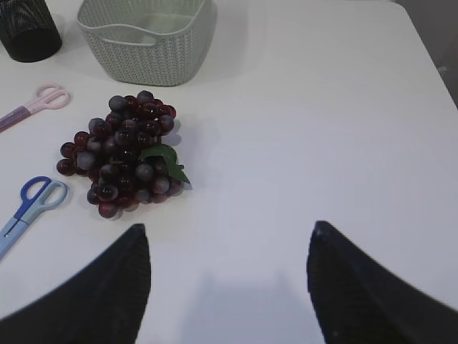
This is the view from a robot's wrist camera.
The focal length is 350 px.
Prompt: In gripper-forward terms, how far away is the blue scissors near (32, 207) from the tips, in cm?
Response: 22.1 centimetres more.

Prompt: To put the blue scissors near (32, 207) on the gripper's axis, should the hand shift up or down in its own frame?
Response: Go down.

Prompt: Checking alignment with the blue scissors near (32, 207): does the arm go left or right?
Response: Pretty sure it's left.

